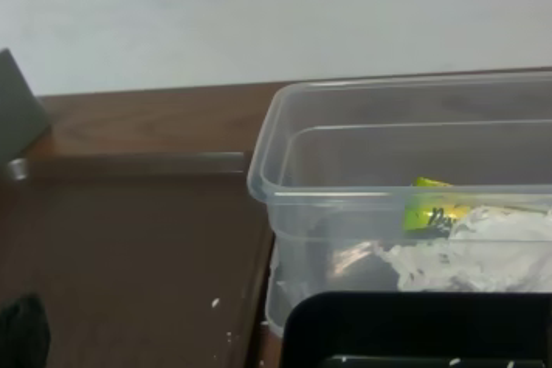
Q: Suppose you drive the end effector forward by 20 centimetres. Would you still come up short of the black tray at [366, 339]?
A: no
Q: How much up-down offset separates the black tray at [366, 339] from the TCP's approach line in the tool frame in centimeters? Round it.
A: down: 13 centimetres
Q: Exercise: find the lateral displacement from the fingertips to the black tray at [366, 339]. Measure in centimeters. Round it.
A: right: 4 centimetres
